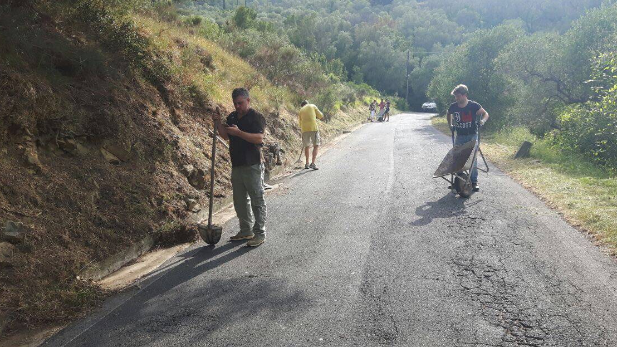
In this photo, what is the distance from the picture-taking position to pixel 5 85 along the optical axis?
546 cm

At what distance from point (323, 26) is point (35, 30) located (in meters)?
72.5

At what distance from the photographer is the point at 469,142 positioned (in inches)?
311

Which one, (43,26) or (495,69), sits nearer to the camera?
(43,26)

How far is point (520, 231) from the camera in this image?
5.91m

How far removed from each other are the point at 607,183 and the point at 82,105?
31.8ft

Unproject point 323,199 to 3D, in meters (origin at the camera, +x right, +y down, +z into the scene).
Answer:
(0.29, 0.50, 8.31)

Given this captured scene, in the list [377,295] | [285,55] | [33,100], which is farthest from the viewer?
[285,55]

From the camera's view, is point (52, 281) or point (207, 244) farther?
point (207, 244)

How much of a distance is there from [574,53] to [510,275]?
19601 mm

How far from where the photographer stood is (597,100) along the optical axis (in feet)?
61.9

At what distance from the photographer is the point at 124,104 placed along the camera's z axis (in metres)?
7.45

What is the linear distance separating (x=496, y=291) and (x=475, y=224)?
7.32ft

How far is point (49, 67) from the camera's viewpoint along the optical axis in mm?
6557

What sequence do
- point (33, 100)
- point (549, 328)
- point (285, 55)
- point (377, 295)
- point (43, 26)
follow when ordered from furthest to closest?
1. point (285, 55)
2. point (43, 26)
3. point (33, 100)
4. point (377, 295)
5. point (549, 328)

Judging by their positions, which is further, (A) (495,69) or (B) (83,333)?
(A) (495,69)

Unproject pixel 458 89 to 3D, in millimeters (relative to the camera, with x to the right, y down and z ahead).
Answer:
(2800, -1576, 8212)

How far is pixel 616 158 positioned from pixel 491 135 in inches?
392

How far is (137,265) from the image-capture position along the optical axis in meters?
5.39

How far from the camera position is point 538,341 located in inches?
130

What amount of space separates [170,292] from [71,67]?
4.57 metres

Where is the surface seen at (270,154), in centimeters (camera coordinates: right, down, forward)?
(-104, -52, 1192)

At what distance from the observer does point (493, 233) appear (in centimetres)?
585
